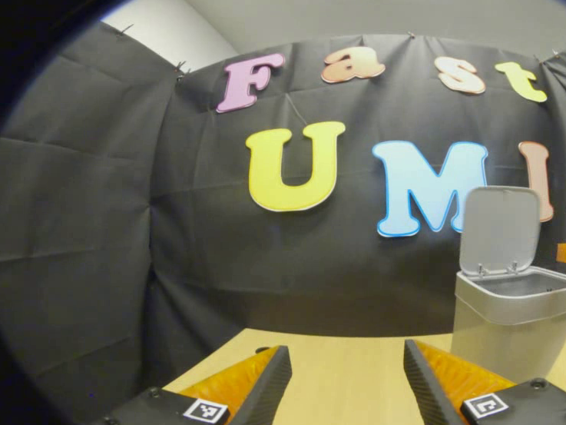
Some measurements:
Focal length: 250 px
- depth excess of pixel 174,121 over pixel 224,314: 0.24 m
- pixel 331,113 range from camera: 0.87 m
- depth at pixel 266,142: 0.93 m
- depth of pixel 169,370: 1.01 m
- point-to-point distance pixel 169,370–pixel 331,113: 1.64 m
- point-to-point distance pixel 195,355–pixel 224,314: 0.40 m
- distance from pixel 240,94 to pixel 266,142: 0.38 m
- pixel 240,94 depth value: 1.05 m
